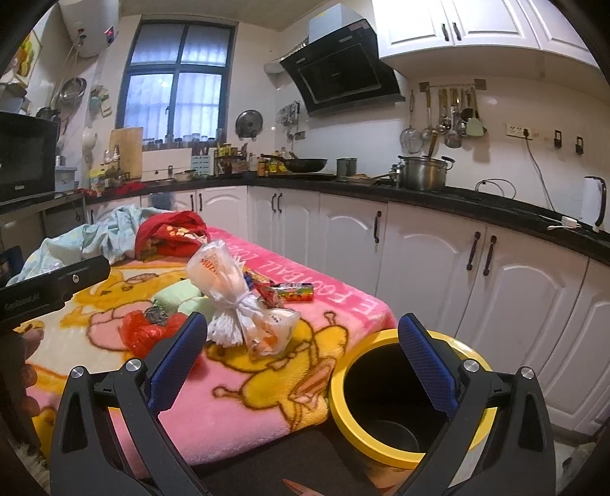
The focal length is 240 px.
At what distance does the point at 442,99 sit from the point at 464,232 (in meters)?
0.920

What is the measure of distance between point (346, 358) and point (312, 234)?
94.5 cm

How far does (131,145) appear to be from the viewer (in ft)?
4.820

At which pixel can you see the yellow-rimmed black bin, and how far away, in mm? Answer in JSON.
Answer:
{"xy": [385, 389], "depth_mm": 406}

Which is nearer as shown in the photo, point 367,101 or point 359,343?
point 359,343

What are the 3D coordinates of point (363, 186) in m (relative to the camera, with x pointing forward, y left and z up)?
(0.898, -0.240, 0.257)

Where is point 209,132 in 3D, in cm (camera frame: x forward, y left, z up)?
(202.5, 94.9, 119.8)

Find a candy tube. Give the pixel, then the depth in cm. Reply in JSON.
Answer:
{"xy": [296, 294], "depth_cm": 39.5}

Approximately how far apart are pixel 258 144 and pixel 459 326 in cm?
232.2

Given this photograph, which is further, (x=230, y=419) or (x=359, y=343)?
(x=359, y=343)

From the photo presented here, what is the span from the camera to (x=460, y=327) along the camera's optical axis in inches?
25.79

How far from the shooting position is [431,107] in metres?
1.028

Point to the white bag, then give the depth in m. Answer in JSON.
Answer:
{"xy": [233, 294], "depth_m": 0.280}

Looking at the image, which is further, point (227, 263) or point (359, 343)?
point (359, 343)

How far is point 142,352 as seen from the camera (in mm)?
204

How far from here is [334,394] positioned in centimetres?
26.1

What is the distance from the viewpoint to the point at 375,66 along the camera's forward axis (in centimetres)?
104.6

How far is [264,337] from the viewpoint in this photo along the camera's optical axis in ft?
0.856

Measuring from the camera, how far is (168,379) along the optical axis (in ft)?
0.224

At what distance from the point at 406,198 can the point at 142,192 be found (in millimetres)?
1545
